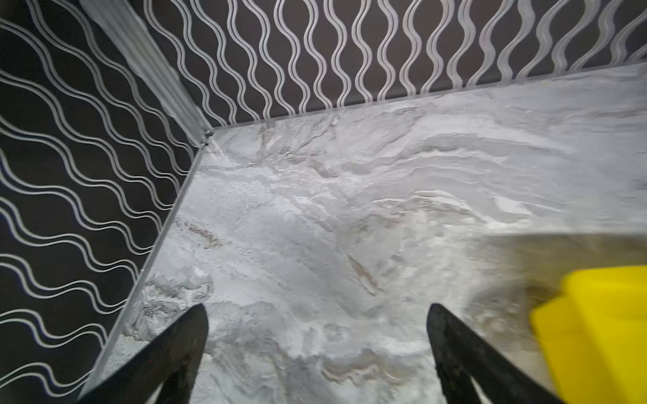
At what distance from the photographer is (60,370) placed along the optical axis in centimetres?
25.7

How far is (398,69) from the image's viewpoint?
418 mm

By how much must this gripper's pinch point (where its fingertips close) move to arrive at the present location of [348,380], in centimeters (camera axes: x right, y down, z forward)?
(2.6, 10.5, 10.8)

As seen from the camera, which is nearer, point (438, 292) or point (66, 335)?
point (438, 292)

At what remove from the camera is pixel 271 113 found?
0.502 metres

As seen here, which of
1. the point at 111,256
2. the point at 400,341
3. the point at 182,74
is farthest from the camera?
the point at 182,74

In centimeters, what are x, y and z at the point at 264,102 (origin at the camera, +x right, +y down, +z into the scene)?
(-12.0, -18.5, 48.6)

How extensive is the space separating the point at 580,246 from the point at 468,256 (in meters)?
0.103

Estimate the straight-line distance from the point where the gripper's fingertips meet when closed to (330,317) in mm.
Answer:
157

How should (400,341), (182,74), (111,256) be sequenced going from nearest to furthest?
(400,341), (111,256), (182,74)

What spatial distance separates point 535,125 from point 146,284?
1.905 ft

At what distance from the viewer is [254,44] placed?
41.0 centimetres

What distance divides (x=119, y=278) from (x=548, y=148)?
24.51 inches

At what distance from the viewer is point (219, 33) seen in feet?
1.313

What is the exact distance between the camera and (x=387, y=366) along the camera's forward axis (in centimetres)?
20.2

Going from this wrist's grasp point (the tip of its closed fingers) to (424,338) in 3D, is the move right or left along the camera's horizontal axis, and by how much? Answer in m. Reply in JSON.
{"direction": "right", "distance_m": 0.097}

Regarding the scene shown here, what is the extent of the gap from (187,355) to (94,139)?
398 mm

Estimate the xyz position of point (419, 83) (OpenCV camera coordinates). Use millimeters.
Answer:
(188, -198, 430)

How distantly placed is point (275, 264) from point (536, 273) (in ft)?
0.895

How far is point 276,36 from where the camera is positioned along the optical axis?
39.8 centimetres

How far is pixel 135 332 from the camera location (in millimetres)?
269

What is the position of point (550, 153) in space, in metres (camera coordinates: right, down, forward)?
(0.298, -0.049, 0.292)

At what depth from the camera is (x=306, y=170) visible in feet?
1.200

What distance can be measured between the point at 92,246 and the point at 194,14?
373 millimetres

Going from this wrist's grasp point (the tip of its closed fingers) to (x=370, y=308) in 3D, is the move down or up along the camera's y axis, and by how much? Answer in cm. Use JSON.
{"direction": "down", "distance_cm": 5.8}

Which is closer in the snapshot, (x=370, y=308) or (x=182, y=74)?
(x=370, y=308)

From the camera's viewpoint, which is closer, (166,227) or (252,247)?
(252,247)
